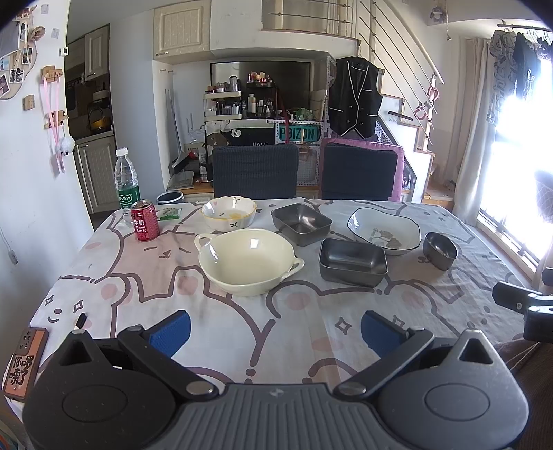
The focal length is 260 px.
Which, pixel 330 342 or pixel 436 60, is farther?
pixel 436 60

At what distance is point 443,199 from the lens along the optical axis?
246.8 centimetres

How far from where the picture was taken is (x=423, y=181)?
2.339 metres

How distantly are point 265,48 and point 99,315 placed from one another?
213.6cm

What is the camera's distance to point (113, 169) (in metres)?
2.035

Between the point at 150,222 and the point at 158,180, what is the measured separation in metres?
1.820

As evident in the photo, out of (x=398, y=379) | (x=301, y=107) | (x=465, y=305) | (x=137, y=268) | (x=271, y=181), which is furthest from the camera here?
(x=301, y=107)

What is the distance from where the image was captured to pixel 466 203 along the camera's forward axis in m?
2.330

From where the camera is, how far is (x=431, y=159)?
86.28 inches

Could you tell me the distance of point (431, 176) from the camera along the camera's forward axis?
2.750 m

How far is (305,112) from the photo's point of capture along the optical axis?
80.85 inches

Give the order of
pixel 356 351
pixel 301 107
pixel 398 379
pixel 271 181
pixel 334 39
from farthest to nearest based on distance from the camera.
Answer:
pixel 301 107 → pixel 334 39 → pixel 271 181 → pixel 356 351 → pixel 398 379

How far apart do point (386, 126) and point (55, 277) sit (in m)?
2.624

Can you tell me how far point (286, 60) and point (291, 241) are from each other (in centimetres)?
229.1

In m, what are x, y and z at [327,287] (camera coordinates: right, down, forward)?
(0.100, 0.066, 0.485)

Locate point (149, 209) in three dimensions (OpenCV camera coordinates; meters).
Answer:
(-0.313, -0.108, 0.583)

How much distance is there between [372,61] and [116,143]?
2.370m

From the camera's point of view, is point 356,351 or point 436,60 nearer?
point 356,351

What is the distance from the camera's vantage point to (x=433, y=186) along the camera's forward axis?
269.3 centimetres

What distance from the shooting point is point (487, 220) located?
2249mm

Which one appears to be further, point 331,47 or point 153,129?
point 153,129

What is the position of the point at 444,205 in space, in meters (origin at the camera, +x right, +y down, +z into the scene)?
(1.962, -0.554, 2.499)

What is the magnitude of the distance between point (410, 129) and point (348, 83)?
30.44 inches
